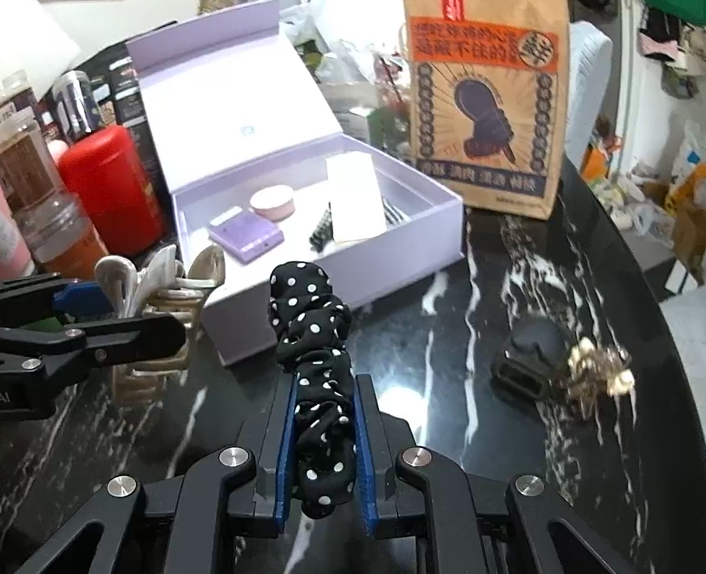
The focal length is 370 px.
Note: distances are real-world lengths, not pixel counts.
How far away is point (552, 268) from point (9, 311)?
0.39 meters

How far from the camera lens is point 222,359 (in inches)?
10.20

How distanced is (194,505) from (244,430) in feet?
0.10

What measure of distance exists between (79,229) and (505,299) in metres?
0.41

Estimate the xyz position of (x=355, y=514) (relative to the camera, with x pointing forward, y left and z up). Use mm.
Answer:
(175, -3, -123)

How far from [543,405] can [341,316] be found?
160mm

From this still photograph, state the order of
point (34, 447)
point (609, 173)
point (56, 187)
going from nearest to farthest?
point (34, 447) → point (56, 187) → point (609, 173)

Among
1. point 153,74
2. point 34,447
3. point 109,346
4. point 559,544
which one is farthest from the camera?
point 153,74

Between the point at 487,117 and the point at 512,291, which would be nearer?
the point at 512,291

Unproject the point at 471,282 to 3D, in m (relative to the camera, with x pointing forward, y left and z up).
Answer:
(0.296, -0.098, 0.003)

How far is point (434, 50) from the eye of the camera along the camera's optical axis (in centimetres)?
28.6

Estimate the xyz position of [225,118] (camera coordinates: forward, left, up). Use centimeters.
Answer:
(40.5, 15.4, 20.8)

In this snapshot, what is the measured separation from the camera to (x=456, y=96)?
12.17 inches

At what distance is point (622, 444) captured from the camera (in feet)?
0.57

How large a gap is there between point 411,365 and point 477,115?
24.0 centimetres

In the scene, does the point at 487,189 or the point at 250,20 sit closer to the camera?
the point at 487,189

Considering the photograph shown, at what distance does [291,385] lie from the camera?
4.30 inches

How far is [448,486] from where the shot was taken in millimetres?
69

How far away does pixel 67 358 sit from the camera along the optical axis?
0.328ft

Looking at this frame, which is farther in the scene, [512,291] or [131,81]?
[131,81]

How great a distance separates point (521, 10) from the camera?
0.23 m

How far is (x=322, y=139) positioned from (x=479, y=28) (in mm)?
235

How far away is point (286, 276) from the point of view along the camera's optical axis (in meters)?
0.14
